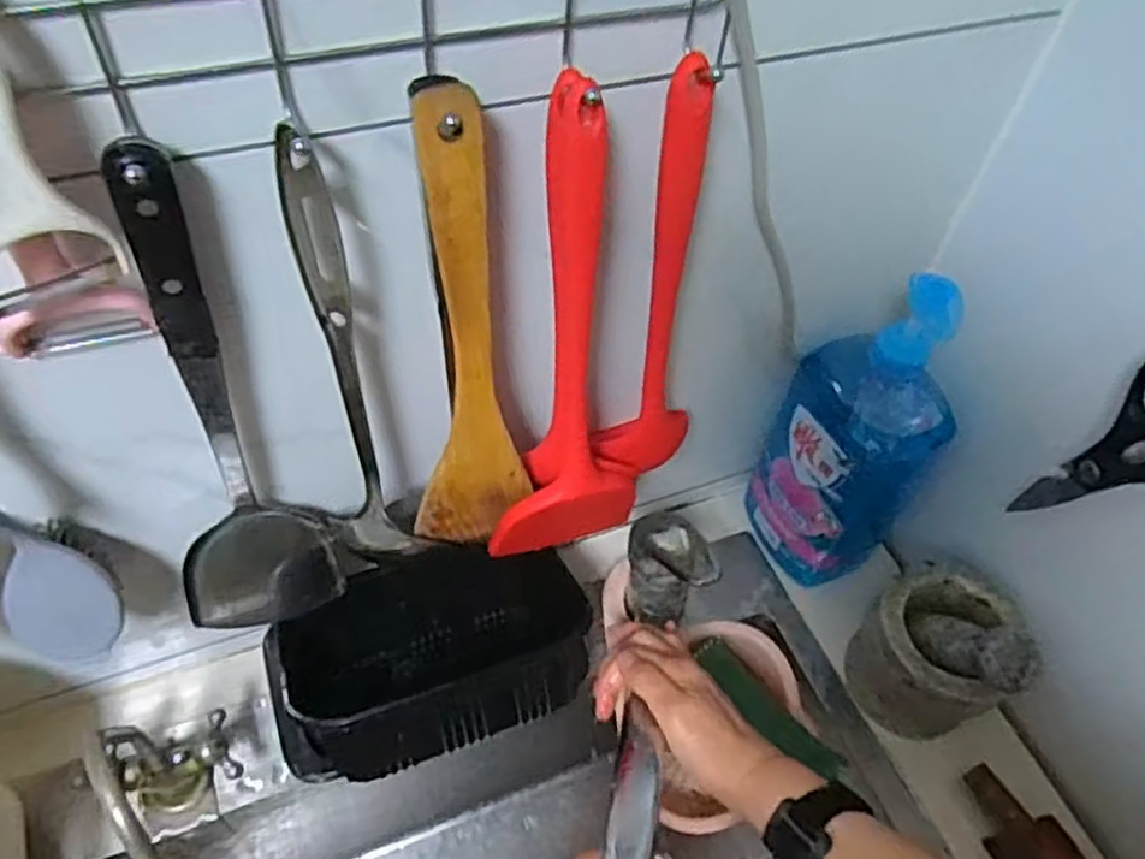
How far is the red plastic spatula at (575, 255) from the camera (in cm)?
45.4
